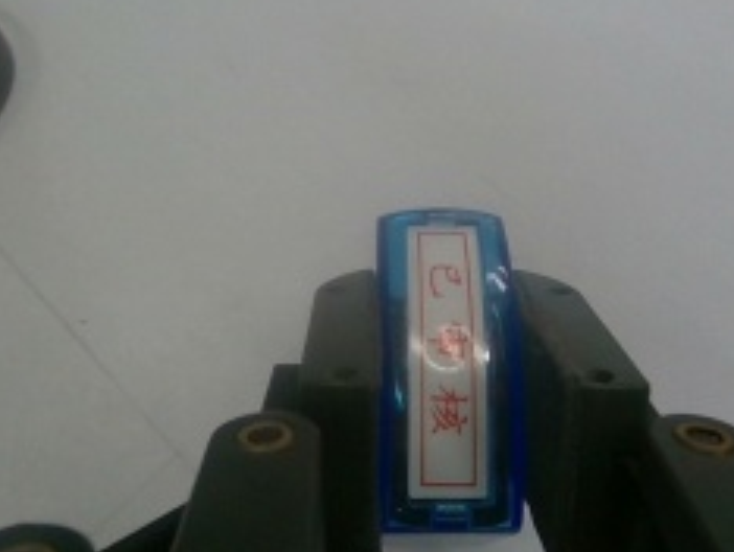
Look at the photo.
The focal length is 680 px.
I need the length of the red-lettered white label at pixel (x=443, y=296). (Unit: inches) about 1.3 inches
